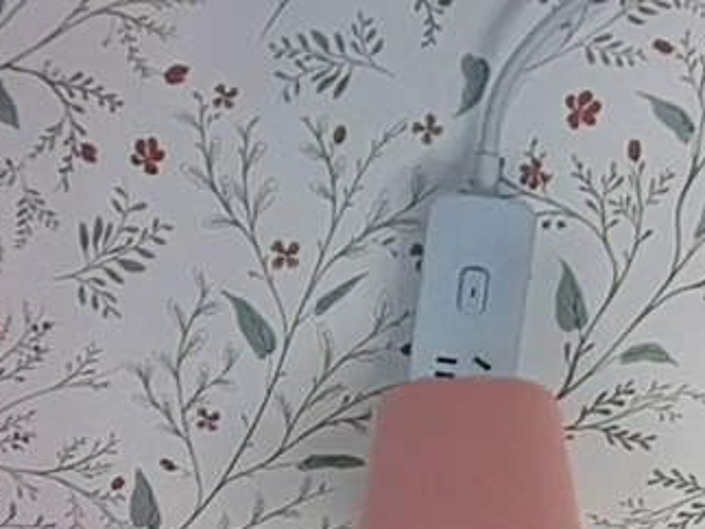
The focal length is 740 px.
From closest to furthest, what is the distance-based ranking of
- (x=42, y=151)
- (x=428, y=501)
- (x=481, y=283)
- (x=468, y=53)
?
(x=428, y=501)
(x=481, y=283)
(x=468, y=53)
(x=42, y=151)

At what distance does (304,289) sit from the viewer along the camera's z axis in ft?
1.085

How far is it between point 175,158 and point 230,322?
7.8 cm

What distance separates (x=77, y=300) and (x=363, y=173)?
0.152m

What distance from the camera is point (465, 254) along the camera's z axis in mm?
293

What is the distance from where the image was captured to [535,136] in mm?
312

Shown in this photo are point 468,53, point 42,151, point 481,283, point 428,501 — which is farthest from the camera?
point 42,151

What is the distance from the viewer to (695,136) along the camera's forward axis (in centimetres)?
30.2

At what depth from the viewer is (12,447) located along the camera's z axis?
14.15 inches

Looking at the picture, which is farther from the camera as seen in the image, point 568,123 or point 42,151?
point 42,151

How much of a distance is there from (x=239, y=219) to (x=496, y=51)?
13.6 centimetres

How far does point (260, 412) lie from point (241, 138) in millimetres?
124

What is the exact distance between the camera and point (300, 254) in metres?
0.330

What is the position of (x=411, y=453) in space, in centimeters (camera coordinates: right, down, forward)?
(0.7, 2.3, 9.0)

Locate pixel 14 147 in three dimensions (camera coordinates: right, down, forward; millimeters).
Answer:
(-170, -54, 344)

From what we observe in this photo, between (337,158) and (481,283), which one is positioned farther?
(337,158)

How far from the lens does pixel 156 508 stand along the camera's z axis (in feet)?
1.152

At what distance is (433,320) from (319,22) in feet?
0.457

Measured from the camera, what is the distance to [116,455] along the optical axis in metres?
0.351

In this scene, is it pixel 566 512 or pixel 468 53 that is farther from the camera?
pixel 468 53

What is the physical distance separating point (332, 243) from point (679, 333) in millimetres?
161

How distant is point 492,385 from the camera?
0.099 metres

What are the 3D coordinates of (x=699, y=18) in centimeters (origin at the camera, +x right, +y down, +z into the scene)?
(15.5, -11.0, 29.7)
